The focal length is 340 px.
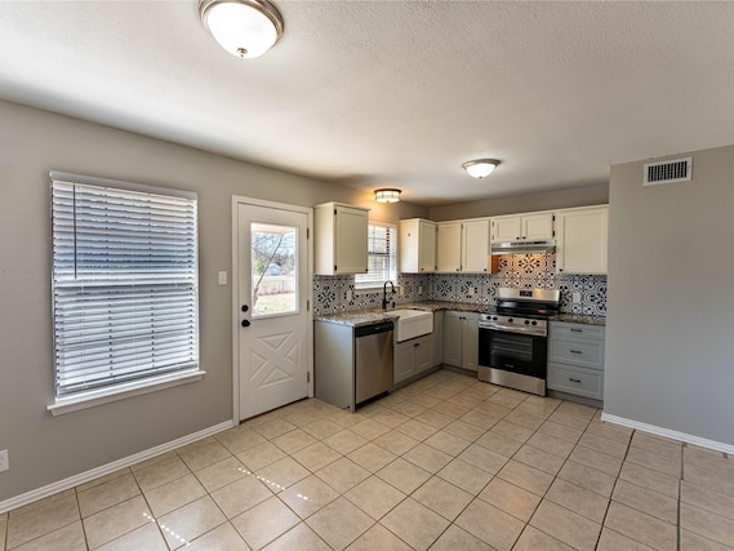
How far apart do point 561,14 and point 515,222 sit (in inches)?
130

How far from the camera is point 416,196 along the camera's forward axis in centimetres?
479

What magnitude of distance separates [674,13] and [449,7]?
2.91ft

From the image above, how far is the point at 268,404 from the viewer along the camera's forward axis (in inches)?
132

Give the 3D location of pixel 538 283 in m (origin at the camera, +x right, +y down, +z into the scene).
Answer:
(2.25, 0.10, 4.52)

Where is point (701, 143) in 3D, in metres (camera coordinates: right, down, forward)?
(2.61, -1.03, 2.73)

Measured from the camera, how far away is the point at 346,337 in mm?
3450

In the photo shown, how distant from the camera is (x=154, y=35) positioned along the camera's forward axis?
142 cm

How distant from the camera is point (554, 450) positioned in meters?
2.76

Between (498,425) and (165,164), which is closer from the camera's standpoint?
(165,164)

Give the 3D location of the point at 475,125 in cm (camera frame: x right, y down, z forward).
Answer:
(76, -105, 239)

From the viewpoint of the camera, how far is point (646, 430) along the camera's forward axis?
3.11 metres

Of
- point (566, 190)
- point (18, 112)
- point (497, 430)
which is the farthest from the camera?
point (566, 190)

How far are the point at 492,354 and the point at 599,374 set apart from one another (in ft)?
3.59

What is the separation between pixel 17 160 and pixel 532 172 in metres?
4.17

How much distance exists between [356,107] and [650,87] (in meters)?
1.62

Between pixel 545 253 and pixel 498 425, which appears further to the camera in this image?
pixel 545 253

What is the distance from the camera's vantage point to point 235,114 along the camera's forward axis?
2.17m

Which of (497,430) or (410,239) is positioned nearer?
(497,430)

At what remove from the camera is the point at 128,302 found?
242 centimetres

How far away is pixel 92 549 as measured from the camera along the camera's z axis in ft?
5.62

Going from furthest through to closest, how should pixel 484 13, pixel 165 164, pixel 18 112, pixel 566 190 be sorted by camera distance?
pixel 566 190 > pixel 165 164 > pixel 18 112 > pixel 484 13

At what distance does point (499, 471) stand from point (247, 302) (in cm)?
250
